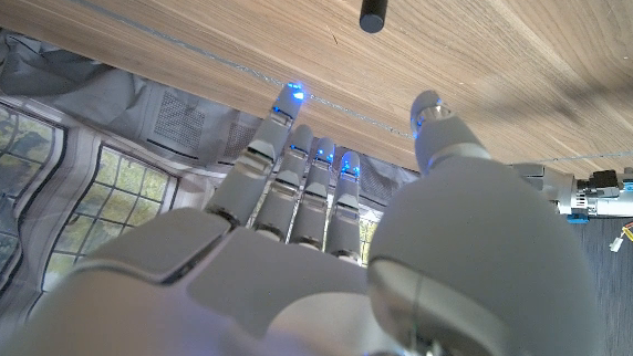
Say how far pixel (56,53) is from pixel (133,25). [mm]
Answer:
330 millimetres
distance from camera to pixel (218,131), in mm?
Answer:
741 millimetres
Pixel (537,96) and pixel (600,239): which of them is farther from the lens?
Answer:
Pixel (600,239)
From the camera's point of view, which is nearer: pixel (56,53) or pixel (133,25)?
Answer:
Pixel (133,25)
Not the pixel distance, the real one: how far is pixel (99,169) from pixel (127,77), in mm?
Answer:
229 millimetres
